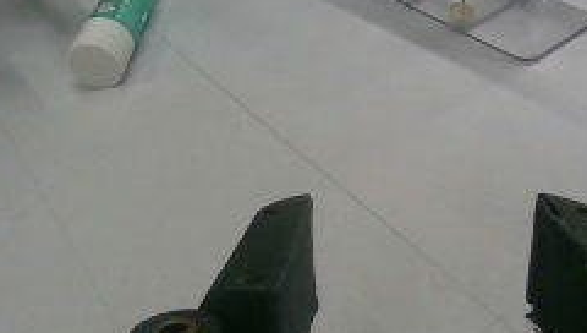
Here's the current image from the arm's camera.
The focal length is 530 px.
Input: i need the depth for pixel (113, 99)
No need to be exact.
Output: About 28 centimetres
Input: Give me the depth of pixel (157, 192). No need to be exact.
Output: About 23 centimetres
Input: Please tell me the depth of pixel (436, 40) as seen from the camera. No need to be exact.
Output: About 27 centimetres
Input: Please identify which of pixel (350, 101) and pixel (343, 228) is nearest the camera.
Output: Pixel (343, 228)
Input: Which one is closer up, pixel (527, 35) or pixel (480, 228)?
Output: Pixel (480, 228)
Input: Q: distance between pixel (350, 101) and pixel (113, 99)? No need to be exact.
Output: About 12 centimetres
